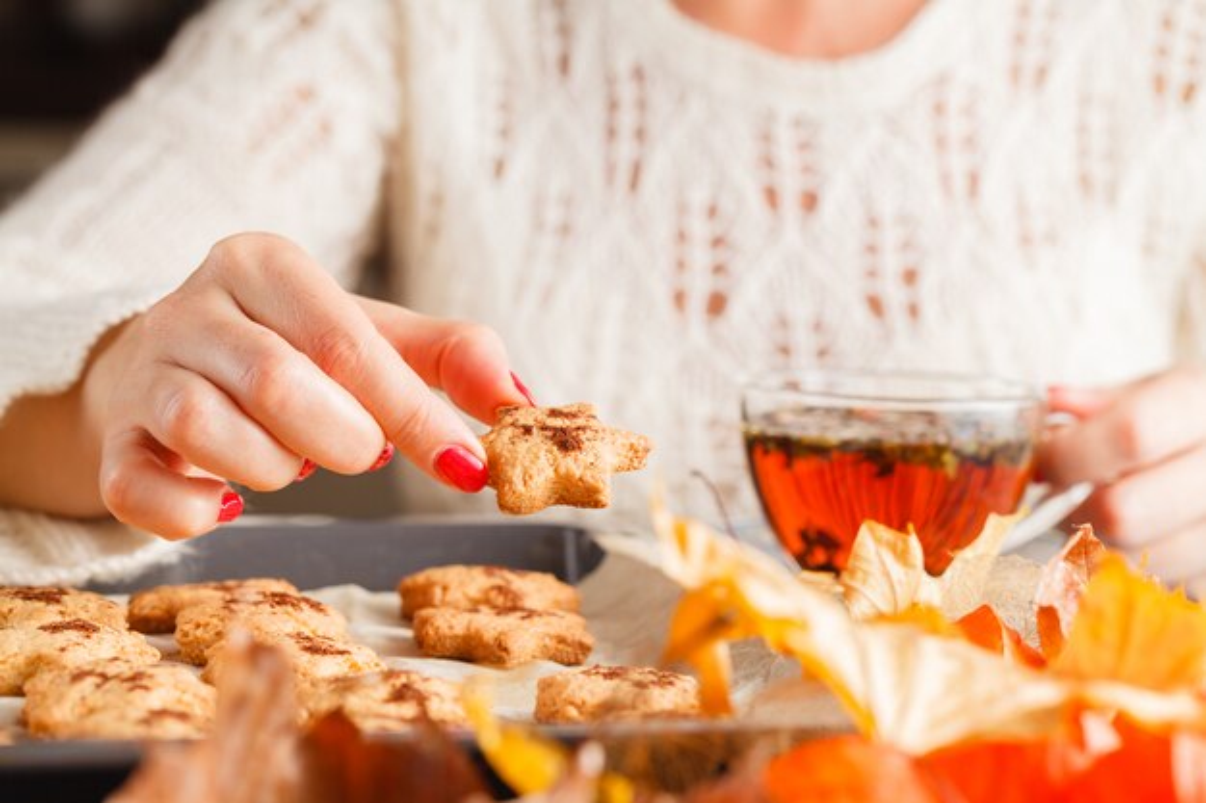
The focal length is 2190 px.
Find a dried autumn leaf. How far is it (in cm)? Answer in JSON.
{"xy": [848, 651], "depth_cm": 46.9}
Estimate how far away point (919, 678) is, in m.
0.464
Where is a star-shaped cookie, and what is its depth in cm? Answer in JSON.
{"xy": [557, 457], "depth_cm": 66.7}
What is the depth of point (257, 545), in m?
0.839
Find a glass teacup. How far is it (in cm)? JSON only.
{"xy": [889, 455], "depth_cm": 77.8}
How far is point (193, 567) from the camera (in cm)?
82.6
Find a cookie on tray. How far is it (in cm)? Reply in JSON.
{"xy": [118, 701], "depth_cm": 55.4}
